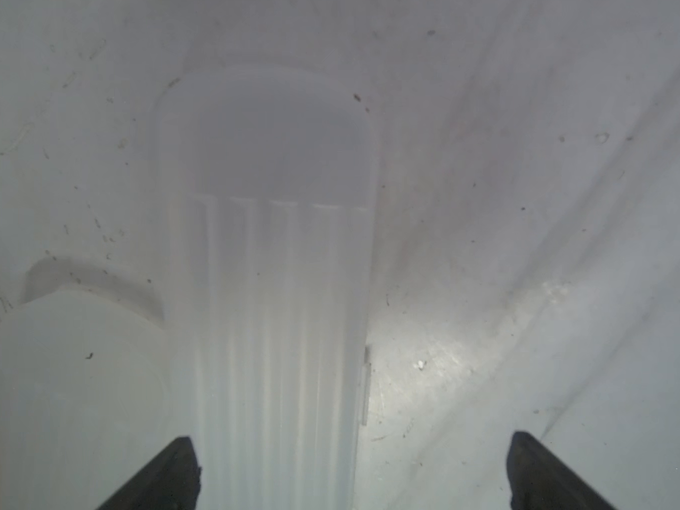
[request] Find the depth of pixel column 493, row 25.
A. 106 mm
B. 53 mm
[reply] A
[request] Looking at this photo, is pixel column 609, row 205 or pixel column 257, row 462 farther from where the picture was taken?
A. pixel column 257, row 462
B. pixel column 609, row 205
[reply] A
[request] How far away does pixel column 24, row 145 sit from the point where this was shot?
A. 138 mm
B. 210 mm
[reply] A
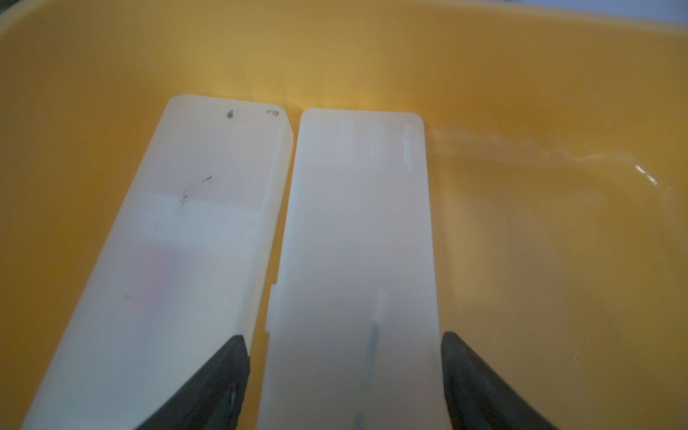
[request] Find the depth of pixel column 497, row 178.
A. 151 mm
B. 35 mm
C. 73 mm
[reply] A
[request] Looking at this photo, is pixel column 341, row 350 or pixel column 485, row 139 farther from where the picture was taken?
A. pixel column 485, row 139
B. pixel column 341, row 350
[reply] A
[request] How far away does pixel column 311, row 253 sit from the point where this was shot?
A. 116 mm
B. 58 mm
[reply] A
